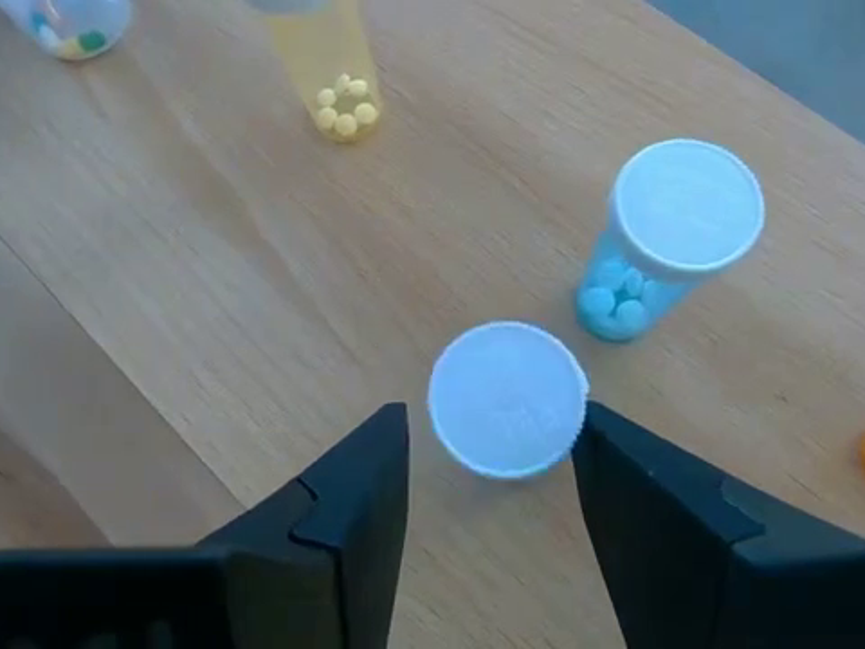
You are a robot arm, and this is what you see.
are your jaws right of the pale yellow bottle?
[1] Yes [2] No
[1]
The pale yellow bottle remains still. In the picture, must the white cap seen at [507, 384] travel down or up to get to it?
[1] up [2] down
[1]
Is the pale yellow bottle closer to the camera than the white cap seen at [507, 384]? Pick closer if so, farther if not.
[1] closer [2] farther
[2]
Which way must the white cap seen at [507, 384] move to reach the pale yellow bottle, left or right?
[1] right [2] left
[2]
